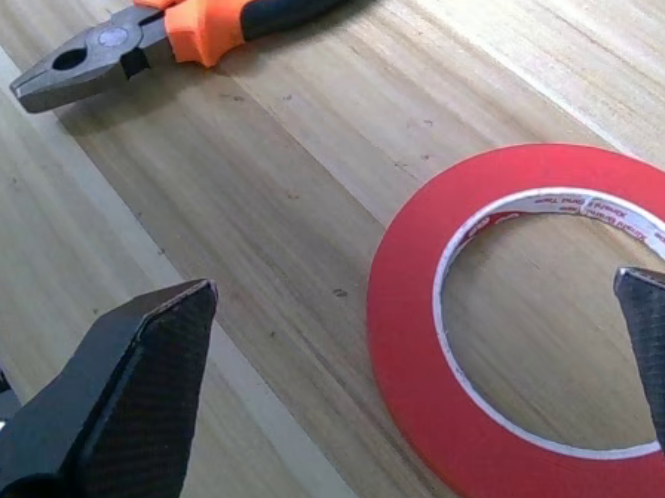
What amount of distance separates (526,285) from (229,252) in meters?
0.091

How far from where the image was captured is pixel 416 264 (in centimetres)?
17.2

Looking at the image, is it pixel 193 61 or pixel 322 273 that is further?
pixel 193 61

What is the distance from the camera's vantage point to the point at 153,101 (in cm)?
21.8

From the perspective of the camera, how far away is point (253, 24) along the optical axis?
8.68 inches

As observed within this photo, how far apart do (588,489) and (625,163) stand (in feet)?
0.343

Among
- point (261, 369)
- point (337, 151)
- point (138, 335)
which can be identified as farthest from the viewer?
point (337, 151)

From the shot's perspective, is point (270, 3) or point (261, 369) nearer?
point (261, 369)

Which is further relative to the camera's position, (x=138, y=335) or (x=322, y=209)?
(x=322, y=209)

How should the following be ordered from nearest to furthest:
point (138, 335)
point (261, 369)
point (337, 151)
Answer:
point (138, 335) < point (261, 369) < point (337, 151)

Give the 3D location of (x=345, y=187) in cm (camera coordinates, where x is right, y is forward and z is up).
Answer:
(0.4, 19.5, 2.0)

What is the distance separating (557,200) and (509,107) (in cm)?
4.4

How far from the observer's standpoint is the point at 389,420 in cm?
15.4

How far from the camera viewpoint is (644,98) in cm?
20.8

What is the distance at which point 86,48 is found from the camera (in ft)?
0.693

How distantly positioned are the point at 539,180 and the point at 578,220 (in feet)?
0.058

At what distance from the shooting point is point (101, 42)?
0.212 metres

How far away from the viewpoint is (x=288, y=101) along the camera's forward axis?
21.5cm

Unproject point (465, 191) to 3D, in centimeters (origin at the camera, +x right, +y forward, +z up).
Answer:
(4.2, 18.3, 1.8)

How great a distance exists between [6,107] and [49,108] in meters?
0.028

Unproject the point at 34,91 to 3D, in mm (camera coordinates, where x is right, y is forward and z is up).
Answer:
(-100, 202, 53)

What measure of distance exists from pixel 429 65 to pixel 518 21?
4.5cm

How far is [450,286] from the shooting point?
17.3 cm
